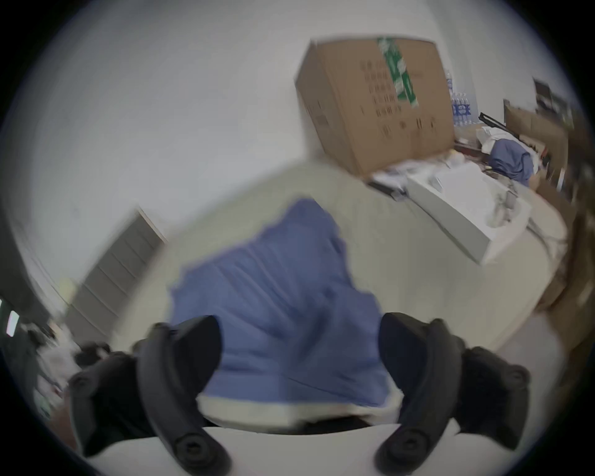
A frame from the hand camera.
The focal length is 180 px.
1. Depth of point (400,259) from the viewer (centimeters)? Just the number.
30.0
2. Depth of point (436,205) from the viewer (centimeters)? Just the number.
30.3
3. Depth of point (310,284) from the viewer (centimeters)? Just the number.
34.3
4. Depth of point (169,135) from the viewer (centimeters)? Just the number.
86.6
5. Depth of point (425,295) from the viewer (centimeters)? Just the number.
23.0
6. Depth of point (164,257) from the viewer (centimeters)? Just the number.
93.6
7. Give the depth of point (279,123) relative to the camera. Answer in centimeters. Just the number.
95.2
8. Work out how far point (400,259) is from point (425,295). Answer in centimeters. Just the number.
8.9
